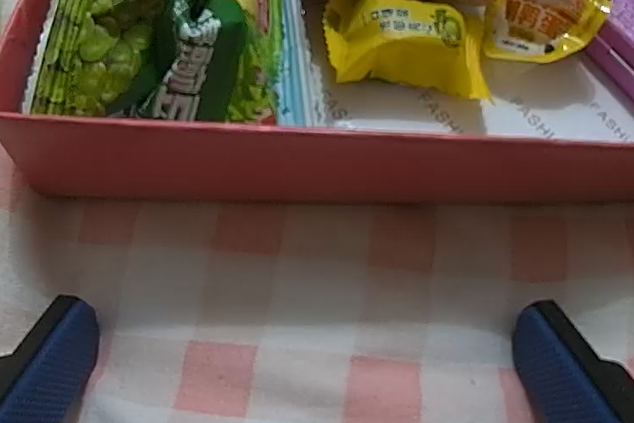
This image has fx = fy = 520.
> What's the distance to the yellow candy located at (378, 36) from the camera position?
The yellow candy located at (378, 36) sits about 0.124 metres away.
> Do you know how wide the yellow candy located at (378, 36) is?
That'd be about 0.022 metres.
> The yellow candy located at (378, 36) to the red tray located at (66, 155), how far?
Roughly 0.077 metres in a straight line.
